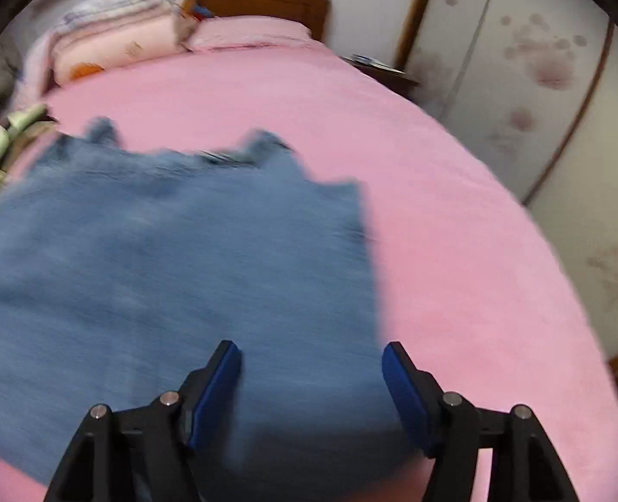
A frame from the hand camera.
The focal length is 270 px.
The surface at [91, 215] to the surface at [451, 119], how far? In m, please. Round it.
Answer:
Approximately 1.52 m.
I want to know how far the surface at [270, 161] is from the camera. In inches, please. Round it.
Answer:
Roughly 8 in from the viewpoint.
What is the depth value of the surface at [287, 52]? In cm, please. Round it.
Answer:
Estimated at 83 cm.
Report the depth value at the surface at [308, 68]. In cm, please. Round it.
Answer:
The surface at [308, 68] sits about 61 cm away.
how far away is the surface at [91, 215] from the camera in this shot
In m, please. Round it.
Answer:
The camera is 0.14 m from the surface at [91, 215].
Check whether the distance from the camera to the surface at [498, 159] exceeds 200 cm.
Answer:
No
